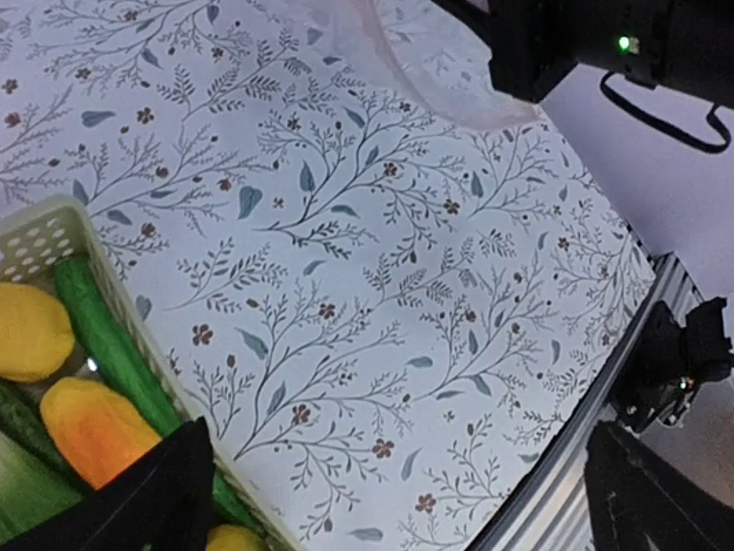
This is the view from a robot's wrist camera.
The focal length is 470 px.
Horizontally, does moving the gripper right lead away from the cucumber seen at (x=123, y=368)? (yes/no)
Yes.
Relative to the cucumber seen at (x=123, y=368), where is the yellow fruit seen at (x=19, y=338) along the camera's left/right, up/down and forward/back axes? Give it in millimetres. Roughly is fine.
47 millimeters to the left / 26 millimeters up / 48 millimeters back.
